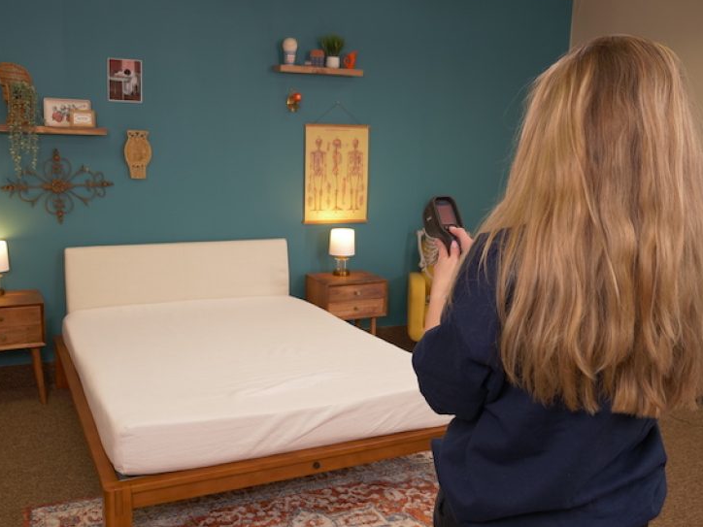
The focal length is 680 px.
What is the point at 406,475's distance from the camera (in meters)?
3.05

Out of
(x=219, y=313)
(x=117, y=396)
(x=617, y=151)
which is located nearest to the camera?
(x=617, y=151)

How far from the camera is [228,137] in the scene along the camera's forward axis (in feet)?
14.2

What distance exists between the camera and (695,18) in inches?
178

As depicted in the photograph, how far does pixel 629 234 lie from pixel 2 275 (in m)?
3.72

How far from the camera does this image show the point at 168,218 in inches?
166

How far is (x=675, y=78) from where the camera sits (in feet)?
3.33

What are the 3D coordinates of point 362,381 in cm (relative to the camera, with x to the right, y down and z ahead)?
(4, 48, 278)

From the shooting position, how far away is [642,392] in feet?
3.33

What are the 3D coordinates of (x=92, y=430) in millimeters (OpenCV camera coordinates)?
(-1009, 652, 2590)

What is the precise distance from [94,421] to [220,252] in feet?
5.83

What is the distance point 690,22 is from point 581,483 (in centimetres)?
435

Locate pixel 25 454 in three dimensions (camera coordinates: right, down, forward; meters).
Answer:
(-1.52, 0.89, 3.07)

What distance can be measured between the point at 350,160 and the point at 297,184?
1.40 feet

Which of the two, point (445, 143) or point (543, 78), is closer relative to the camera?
point (543, 78)

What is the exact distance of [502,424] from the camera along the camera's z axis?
109 cm

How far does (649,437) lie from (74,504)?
2.29 metres

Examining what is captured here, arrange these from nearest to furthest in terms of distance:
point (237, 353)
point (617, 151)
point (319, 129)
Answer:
1. point (617, 151)
2. point (237, 353)
3. point (319, 129)

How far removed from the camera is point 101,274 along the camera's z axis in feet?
12.8

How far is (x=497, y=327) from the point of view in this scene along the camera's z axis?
1.02 meters

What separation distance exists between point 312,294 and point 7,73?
2.26 metres

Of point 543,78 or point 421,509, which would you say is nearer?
point 543,78

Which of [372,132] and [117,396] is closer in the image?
[117,396]
